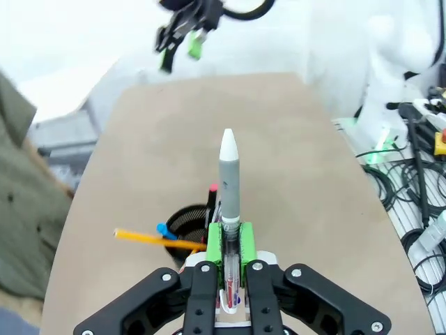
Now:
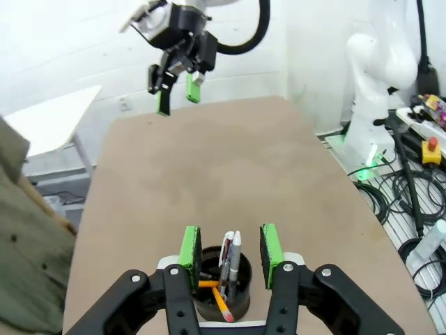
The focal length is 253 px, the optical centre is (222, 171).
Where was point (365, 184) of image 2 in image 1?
[373, 168]
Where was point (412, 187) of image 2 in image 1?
[421, 177]
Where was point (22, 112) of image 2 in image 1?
[36, 81]
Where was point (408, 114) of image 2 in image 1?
[425, 105]
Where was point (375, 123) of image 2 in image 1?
[388, 106]
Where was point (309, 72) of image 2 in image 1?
[327, 56]
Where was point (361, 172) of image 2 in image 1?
[370, 155]
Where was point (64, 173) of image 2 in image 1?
[76, 143]
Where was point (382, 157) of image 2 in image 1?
[393, 143]
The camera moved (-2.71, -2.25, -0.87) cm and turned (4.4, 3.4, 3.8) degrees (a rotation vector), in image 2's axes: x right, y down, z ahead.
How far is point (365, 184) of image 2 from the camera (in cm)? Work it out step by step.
Match in image 1: (373, 168)
Lens distortion: too large to triangulate
Depth by eye ≈ 66.4 cm
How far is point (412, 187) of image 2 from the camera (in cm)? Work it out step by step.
Match in image 1: (421, 177)
Lens distortion: too large to triangulate
Depth by eye ≈ 60.3 cm
